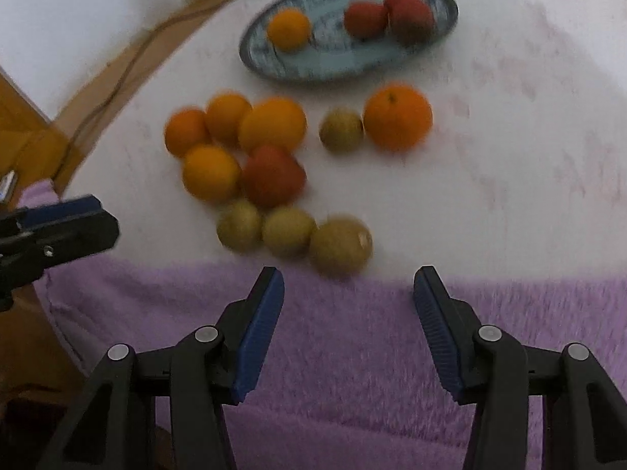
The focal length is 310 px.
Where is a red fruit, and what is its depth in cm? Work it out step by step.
Position in the image: (274, 179)
Edge pixels: (256, 205), (288, 153)
Size in the image = √((288 − 256)² + (205 − 153)²) = 61 px
Physical size ≈ 3.0 cm
Depth = focal length × physical size ÷ size in the image = 310 × 3.0 ÷ 61 = 15.2 cm
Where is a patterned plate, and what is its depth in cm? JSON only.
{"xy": [331, 57], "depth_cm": 21.3}
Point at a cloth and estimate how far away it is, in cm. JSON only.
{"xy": [348, 421], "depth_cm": 9.9}
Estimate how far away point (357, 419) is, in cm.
9.9
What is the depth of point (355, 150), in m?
0.171
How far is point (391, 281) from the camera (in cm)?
13.0
